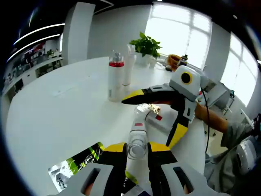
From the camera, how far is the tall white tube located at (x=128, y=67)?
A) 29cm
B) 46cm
A

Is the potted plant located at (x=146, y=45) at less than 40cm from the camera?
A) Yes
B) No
B

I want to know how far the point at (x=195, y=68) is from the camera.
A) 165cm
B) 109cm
A

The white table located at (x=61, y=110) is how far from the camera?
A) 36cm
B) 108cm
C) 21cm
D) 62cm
C

